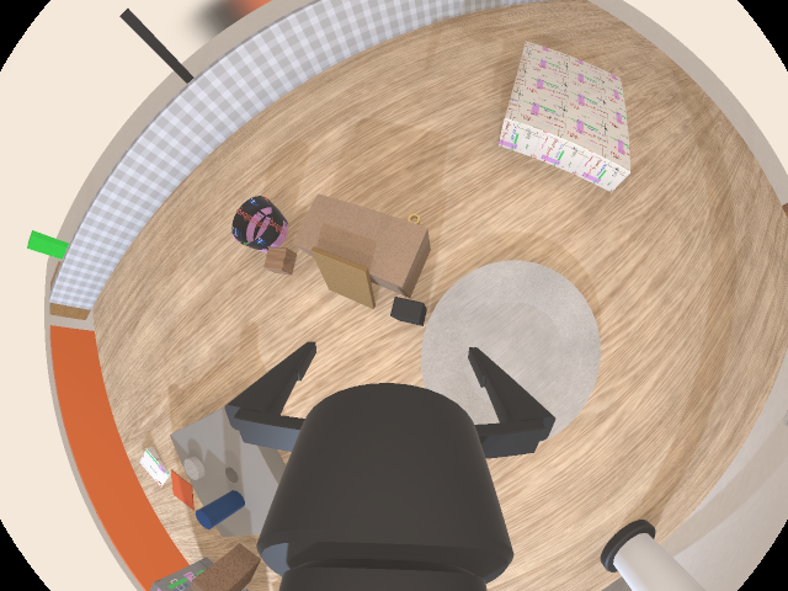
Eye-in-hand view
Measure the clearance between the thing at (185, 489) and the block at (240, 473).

5.0 cm.

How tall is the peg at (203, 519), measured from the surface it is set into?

6.9 cm.

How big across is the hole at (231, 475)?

2.3 cm.

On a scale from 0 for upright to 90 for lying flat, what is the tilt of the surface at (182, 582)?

18 degrees.

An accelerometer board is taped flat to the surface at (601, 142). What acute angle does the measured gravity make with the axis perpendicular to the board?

0 degrees.

